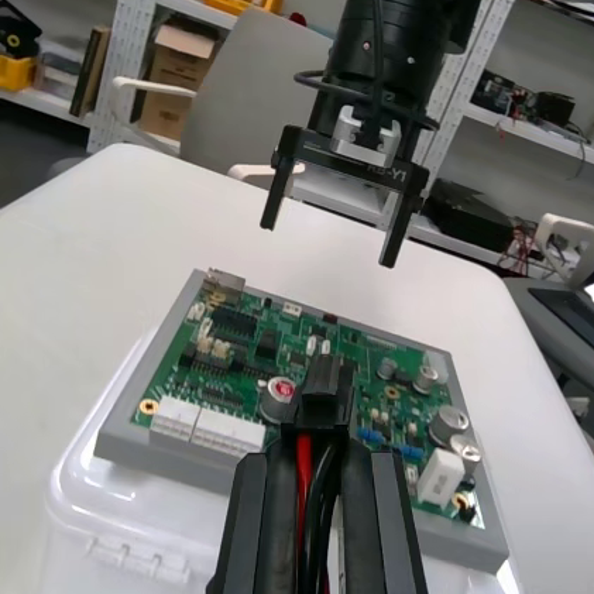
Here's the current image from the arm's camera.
Along the viewing direction, how far away is the white connector block at (440, 477), in millimeters?
Answer:
260 mm
What's the minimum gripper opening that fits around the white connector block at (440, 477), in millimeters?
Answer:
17 mm
Give me the longest visible dimension of the white connector block at (440, 477). In millimeters, please.
Answer:
26 mm
